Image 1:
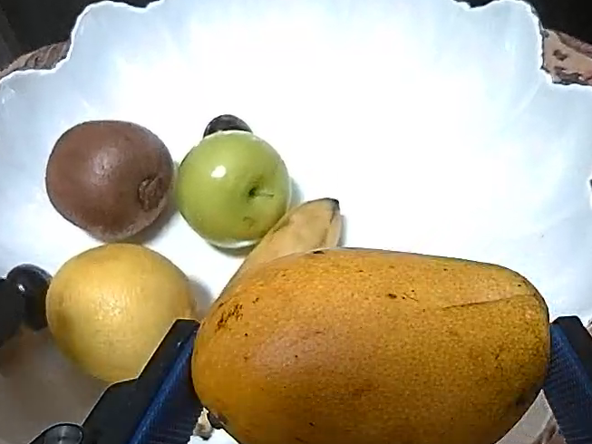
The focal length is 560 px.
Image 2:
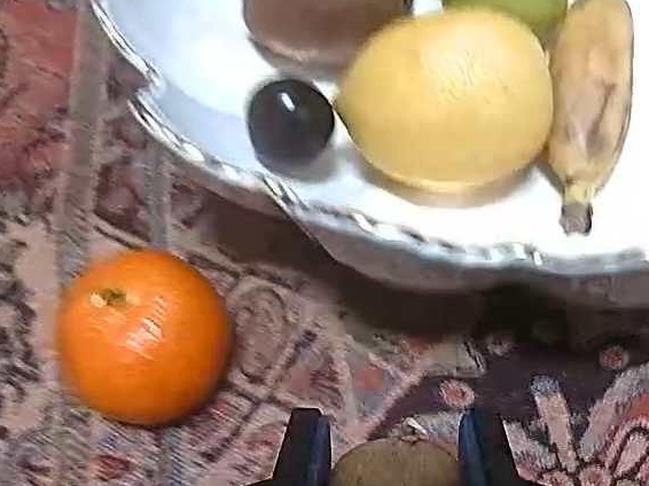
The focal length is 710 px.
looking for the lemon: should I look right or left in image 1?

left

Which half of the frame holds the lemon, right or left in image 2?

right

